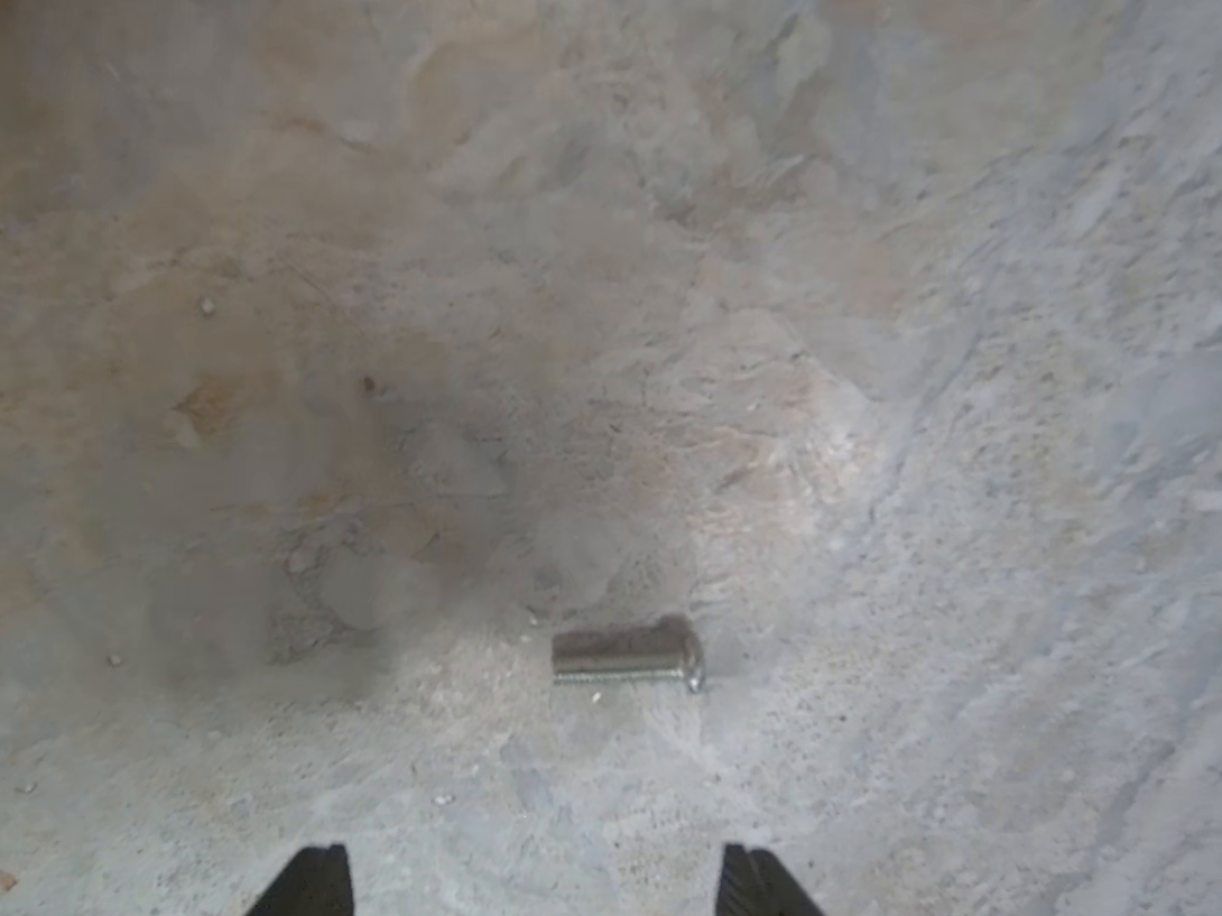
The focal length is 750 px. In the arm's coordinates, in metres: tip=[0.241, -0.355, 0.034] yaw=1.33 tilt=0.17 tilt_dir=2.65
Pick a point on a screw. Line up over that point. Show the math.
Screw: pixel (647, 650)
Where the gripper would land: (539, 757)
Gap right in the picture ≈ 0.016 m
Gap up in the picture ≈ 0.016 m
Picture right, in the arm's axes = (cos(yaw), sin(yaw)) = (cos(1.33), sin(1.33)) = (0.238, 0.971)
Picture up, in the arm's axes = (-sin(yaw), cos(yaw)) = (-0.971, 0.238)
Move = gap right · picture right + gap up · picture up = 0.016 · (0.238, 0.971) + 0.016 · (-0.971, 0.238) = (-0.012, 0.019) m
Target = tip + move = (0.241, -0.355) + (-0.012, 0.019) = (0.229, -0.336) m
Length of the move = √((-0.012)² + 0.019²) = 0.022 m
Lined up before moving (within 0.02 m)? 0.022 ≥ 0.02, so no
